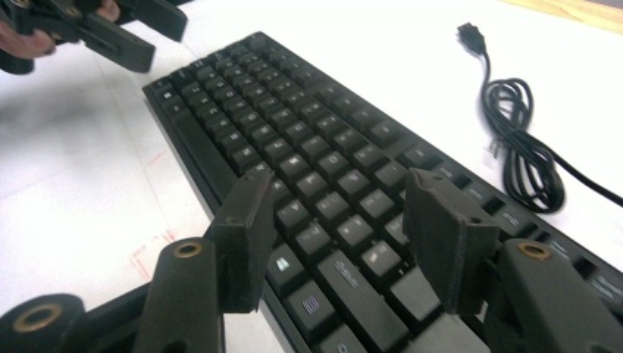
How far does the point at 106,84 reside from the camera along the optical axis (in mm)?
321

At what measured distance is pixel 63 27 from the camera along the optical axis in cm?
20.9

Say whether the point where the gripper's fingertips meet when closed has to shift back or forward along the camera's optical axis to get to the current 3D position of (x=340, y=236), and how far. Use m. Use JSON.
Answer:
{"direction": "forward", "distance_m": 0.045}

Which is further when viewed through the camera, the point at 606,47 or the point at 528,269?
the point at 606,47

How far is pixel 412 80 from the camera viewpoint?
0.877 ft

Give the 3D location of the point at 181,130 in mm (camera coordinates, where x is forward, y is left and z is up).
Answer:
(233, 95, 33)

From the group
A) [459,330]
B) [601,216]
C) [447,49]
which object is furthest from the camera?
[447,49]

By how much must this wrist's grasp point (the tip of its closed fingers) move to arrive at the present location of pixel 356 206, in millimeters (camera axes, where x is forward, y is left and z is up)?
(57, -15, -10)

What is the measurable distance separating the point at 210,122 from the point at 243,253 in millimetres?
179

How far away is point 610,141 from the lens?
0.671ft

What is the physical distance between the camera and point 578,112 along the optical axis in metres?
0.224

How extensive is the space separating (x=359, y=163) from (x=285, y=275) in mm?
76

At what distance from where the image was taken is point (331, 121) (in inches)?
8.32

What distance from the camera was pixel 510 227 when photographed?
0.147 meters

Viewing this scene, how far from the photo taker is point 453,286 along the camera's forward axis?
0.245 feet

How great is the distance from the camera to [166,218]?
0.204 meters

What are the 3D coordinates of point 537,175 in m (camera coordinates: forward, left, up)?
(0.185, -0.132, 0.000)

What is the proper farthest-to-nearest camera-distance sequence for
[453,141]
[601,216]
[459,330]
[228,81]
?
[228,81] > [453,141] > [601,216] > [459,330]

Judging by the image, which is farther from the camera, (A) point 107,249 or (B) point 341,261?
(A) point 107,249

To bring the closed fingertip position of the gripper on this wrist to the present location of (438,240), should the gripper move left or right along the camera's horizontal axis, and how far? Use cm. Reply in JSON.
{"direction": "right", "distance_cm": 2.3}

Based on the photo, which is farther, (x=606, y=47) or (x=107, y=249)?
(x=606, y=47)

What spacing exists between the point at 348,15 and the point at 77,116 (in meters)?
0.294

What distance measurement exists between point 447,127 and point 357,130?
0.227 feet

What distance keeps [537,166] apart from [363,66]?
0.166m

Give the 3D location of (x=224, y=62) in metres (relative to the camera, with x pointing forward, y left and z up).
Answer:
(0.284, 0.077, 0.101)

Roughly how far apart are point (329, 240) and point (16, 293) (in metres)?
0.183

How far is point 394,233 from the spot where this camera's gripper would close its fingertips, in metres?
0.056
